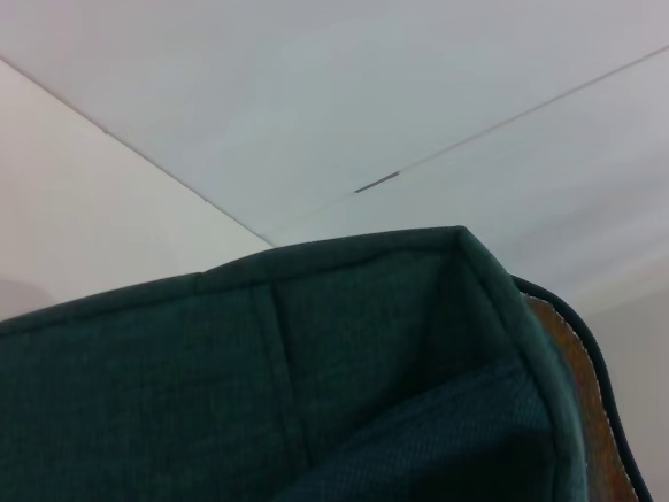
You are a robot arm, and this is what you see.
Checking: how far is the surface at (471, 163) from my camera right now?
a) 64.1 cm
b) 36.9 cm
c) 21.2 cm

a) 64.1 cm

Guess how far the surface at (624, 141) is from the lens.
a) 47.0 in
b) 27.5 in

b) 27.5 in

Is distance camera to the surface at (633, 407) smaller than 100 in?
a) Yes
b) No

a) Yes

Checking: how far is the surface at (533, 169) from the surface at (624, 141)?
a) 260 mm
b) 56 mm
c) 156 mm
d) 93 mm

d) 93 mm

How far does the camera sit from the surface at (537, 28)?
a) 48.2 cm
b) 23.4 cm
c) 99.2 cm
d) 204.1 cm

a) 48.2 cm

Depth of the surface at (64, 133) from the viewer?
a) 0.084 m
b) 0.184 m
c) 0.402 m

c) 0.402 m

